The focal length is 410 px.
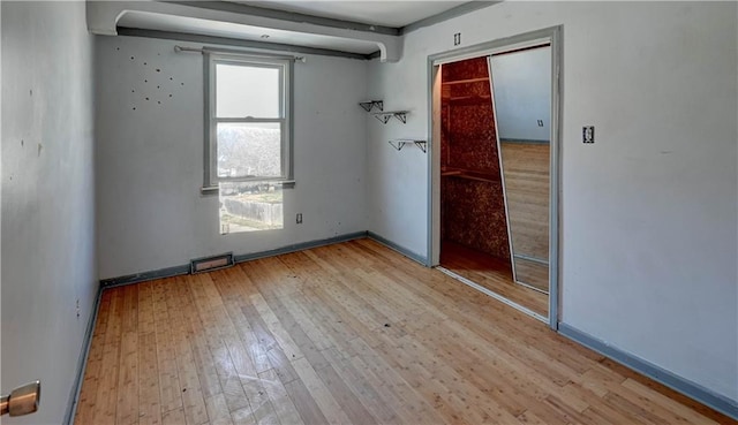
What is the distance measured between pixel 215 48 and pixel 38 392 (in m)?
3.89

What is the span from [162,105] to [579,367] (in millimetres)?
3984

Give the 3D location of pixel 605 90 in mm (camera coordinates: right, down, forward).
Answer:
(1439, -742, 2514)

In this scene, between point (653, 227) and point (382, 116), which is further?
point (382, 116)

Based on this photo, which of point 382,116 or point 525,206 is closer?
point 525,206

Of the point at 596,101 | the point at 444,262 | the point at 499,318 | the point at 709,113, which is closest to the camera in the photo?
the point at 709,113

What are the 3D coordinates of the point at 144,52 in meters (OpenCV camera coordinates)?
(-2.02, -1.44, 3.72)

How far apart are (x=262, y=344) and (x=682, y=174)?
267 centimetres

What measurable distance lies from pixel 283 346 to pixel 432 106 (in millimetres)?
2593

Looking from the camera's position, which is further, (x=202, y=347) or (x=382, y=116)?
(x=382, y=116)

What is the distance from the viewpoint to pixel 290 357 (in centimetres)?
262

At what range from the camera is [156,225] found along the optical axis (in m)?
3.96

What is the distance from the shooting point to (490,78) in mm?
3701

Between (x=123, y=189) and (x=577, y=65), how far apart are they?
380 cm

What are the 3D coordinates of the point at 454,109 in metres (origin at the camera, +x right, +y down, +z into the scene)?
(1.07, -1.27, 5.14)

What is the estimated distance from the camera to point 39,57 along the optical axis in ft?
5.08

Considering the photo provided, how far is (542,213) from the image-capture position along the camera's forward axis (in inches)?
142

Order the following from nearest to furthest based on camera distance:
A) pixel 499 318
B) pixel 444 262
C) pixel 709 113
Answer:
pixel 709 113 → pixel 499 318 → pixel 444 262

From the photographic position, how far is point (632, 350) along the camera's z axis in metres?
2.50

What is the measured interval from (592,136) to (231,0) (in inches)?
116

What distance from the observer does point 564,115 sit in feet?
9.08

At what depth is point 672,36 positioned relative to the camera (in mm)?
2180

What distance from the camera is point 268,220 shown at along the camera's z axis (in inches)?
182
